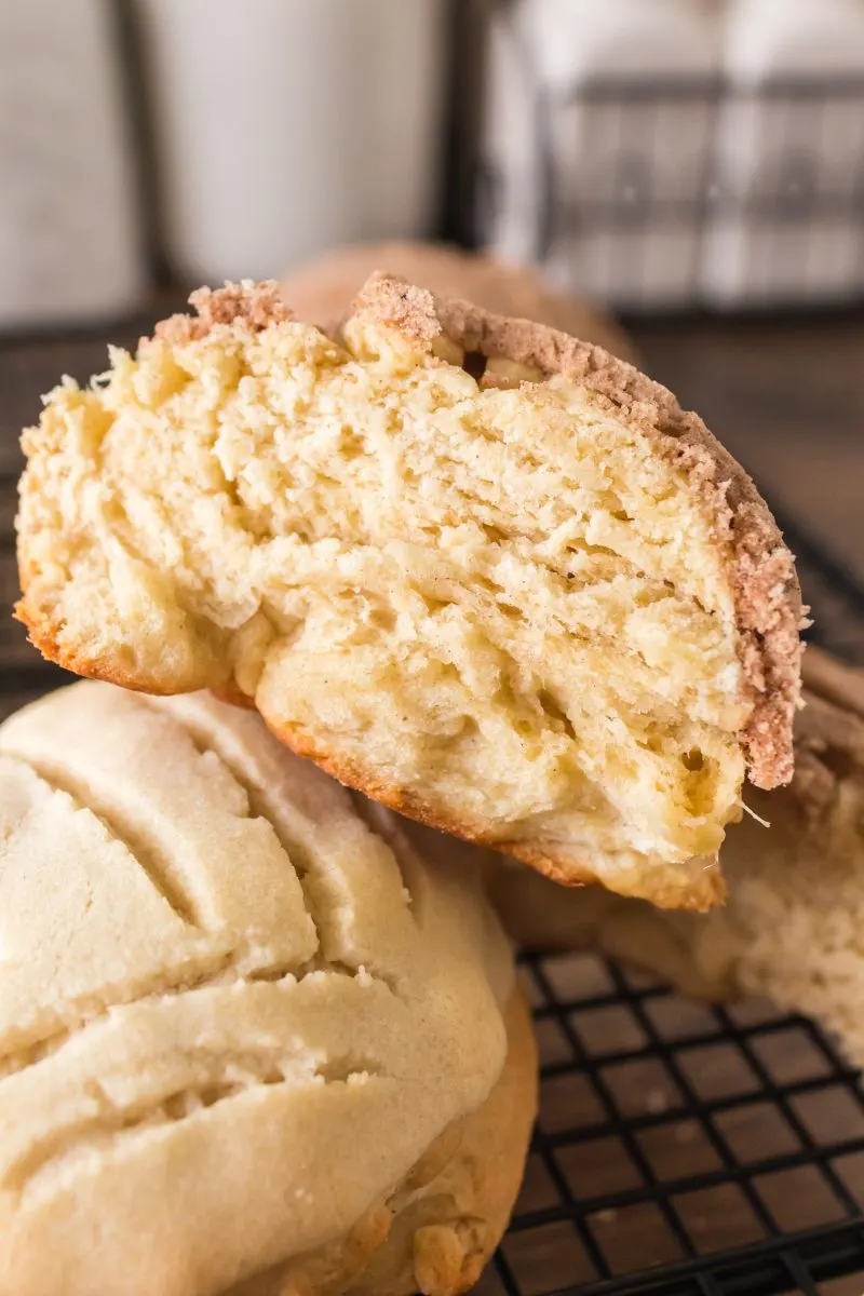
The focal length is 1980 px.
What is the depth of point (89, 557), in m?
0.25
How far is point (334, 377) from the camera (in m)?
0.24
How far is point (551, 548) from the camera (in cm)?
23.7
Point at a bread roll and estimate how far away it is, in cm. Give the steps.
Position in the image: (433, 576)
Edges: (44, 414), (790, 718)
Size in pixels = √((790 − 44)² + (718 − 414)²) = 806 px
True size ≈ 9.8 cm
Distance = focal length × true size / size in pixels = 1980 × 9.8 / 806 = 24.1 cm
